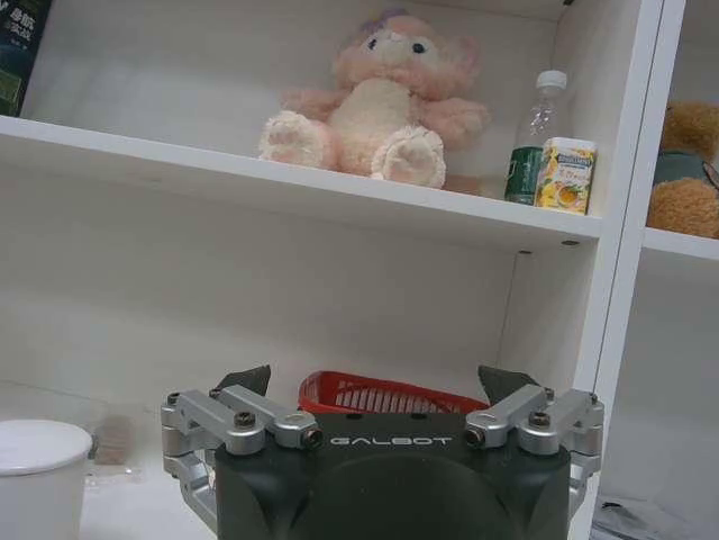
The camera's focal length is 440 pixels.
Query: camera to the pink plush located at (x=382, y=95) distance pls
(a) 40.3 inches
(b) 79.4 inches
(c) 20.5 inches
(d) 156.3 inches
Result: c
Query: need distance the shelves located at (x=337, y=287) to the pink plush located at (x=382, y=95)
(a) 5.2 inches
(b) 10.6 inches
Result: b
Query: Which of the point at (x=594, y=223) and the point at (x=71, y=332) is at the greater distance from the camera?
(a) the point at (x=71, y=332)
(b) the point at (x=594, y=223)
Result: a
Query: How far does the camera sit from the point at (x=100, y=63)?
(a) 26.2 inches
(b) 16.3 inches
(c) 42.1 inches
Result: a
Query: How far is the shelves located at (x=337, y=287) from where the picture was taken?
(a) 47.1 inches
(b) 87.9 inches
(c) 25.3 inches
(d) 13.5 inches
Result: c
